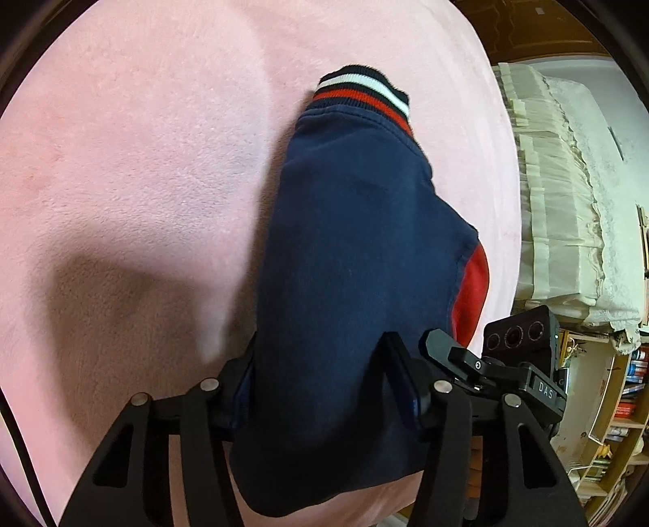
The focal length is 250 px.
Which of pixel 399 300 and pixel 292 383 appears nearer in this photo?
pixel 292 383

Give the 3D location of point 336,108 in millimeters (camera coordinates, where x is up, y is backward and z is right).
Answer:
(86, -108, 7)

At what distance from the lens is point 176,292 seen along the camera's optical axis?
9.7 cm

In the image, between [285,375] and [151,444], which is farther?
[285,375]

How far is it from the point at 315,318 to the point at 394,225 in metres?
0.06

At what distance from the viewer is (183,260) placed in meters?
0.10

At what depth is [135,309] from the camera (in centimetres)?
8.6

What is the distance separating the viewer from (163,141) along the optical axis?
7.9cm

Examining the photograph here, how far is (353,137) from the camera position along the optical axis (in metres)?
0.11

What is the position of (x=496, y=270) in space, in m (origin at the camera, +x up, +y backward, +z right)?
(0.007, -0.291, 0.244)

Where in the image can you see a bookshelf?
[620,405]

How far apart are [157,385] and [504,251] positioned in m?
0.44

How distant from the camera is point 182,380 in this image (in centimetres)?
10.0

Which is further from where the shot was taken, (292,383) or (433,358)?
(433,358)

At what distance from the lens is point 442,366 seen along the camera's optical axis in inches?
4.93

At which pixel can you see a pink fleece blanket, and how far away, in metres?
[134,170], 0.073 metres

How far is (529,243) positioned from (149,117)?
45.94 inches

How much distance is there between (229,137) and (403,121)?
10.0 cm

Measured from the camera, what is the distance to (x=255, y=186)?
110 millimetres
